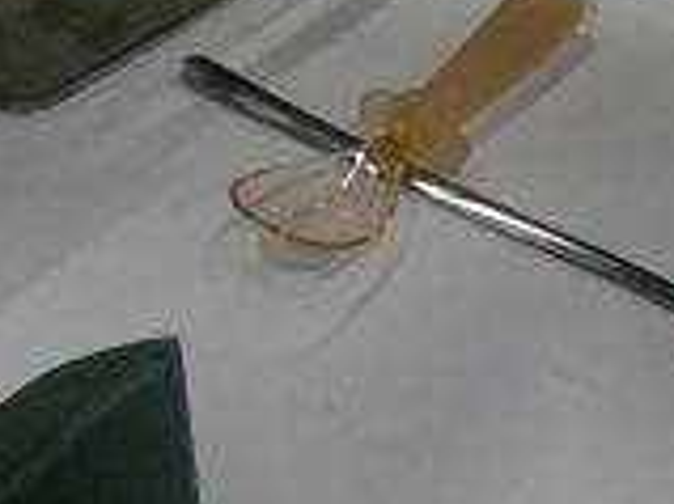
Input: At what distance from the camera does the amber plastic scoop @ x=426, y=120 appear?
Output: 211 millimeters
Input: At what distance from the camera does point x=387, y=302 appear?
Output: 183 millimeters
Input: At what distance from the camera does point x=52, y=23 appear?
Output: 219 millimeters
